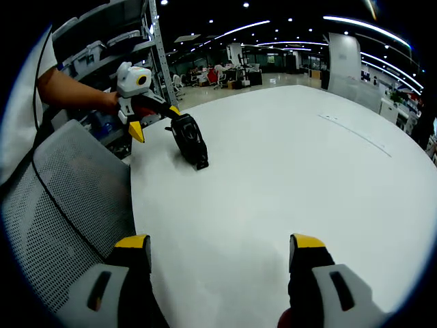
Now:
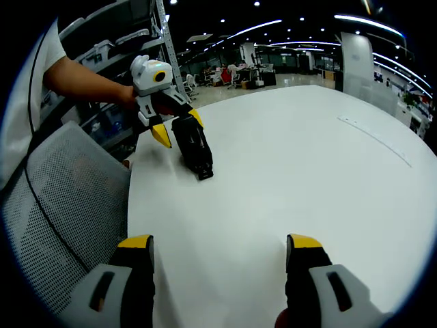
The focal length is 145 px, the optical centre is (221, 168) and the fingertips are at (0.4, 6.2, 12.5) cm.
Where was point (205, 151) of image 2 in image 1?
[201, 145]
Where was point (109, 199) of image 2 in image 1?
[112, 194]
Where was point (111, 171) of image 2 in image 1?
[112, 166]
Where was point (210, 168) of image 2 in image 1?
[206, 159]
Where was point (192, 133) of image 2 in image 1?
[191, 130]
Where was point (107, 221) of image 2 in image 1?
[111, 215]
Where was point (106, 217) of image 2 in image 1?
[111, 211]
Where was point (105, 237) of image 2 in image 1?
[112, 229]
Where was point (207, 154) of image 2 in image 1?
[203, 148]
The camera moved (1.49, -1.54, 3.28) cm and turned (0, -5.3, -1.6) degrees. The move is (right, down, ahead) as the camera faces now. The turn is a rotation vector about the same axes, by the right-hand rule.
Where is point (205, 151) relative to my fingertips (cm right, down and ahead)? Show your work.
Same point in image 1: (201, 145)
Lens distortion: too large to triangulate
Estimated depth ~ 23.0 cm
Right of the camera = (x - centre x) * depth / focal length = (205 - 221) * 23.0 / 145 = -2.5 cm
Down from the camera = (y - centre y) * depth / focal length = (151 - 168) * 23.0 / 145 = -2.7 cm
From the fingertips = (right, down, depth) - fingertips = (-2.5, -2.7, 23.0) - (0.4, 6.2, 12.5) = (-2.9, -8.9, 10.5) cm
Between the fingers? no
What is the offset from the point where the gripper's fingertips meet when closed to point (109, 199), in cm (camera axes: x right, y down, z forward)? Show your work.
Same point in image 1: (112, 194)
Lens distortion: too large to triangulate
Estimated depth ~ 19.6 cm
Right of the camera ~ -19.8 cm
Down from the camera ~ 5.5 cm
From the fingertips = (right, down, depth) - fingertips = (-19.8, 5.5, 19.6) - (0.4, 6.2, 12.5) = (-20.2, -0.7, 7.1) cm
Between the fingers? no
